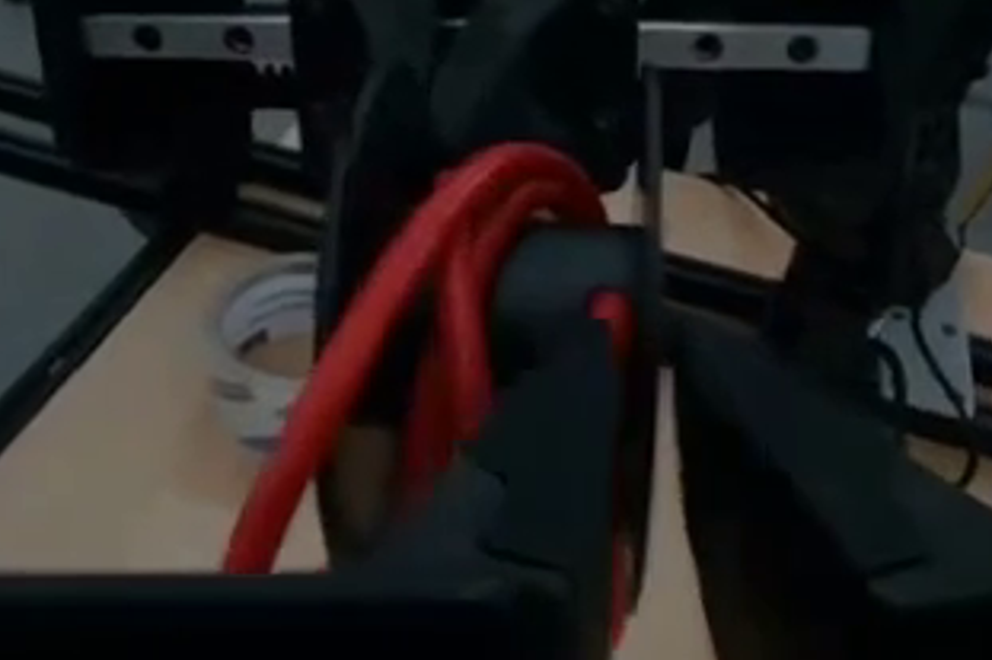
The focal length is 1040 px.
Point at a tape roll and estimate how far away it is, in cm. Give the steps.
Pixel: (269, 304)
Opposite edges: (254, 447), (269, 262)
Apparent size = √((269 - 254)² + (447 - 262)²) = 186 px
Physical size ≈ 9.3 cm
Depth = focal length × physical size / apparent size = 1040 × 9.3 / 186 = 52.0 cm
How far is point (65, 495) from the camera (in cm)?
45.4
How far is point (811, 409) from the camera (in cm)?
8.1
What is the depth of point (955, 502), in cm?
6.6
